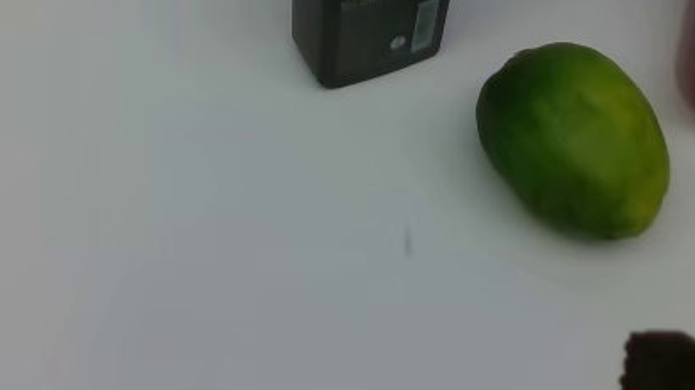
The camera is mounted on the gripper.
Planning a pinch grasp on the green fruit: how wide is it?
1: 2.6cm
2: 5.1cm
2: 5.1cm
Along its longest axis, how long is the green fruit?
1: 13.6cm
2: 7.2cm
2: 7.2cm
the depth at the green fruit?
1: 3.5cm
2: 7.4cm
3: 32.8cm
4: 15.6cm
3: 32.8cm
